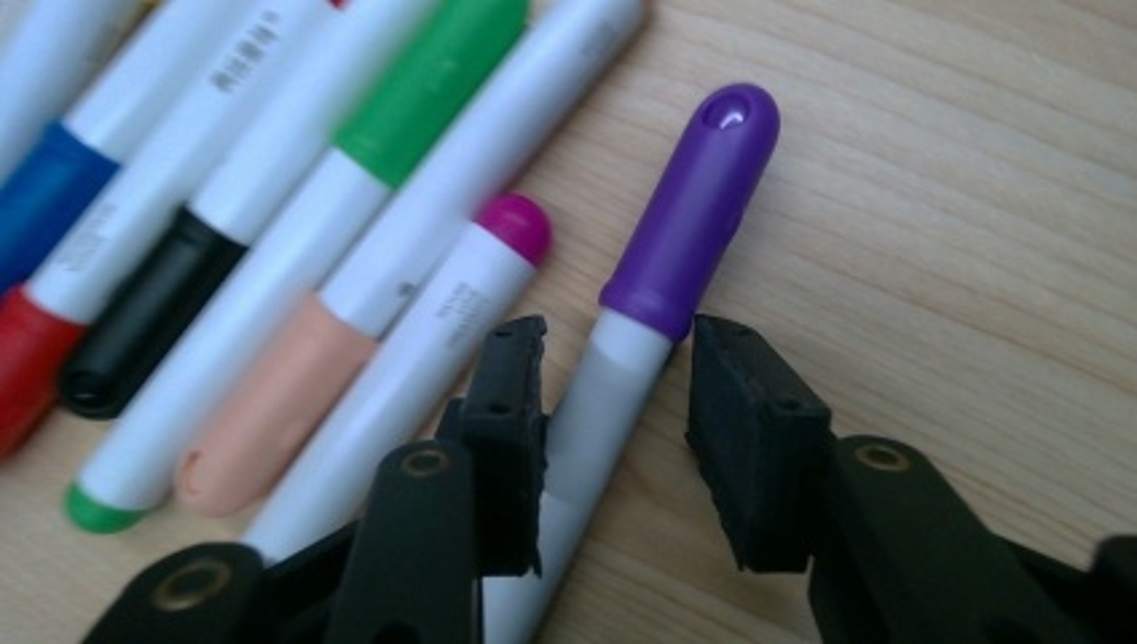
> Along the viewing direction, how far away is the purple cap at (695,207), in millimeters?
Roughly 101 mm.
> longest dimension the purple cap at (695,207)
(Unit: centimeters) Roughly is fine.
It measures roughly 4 cm.
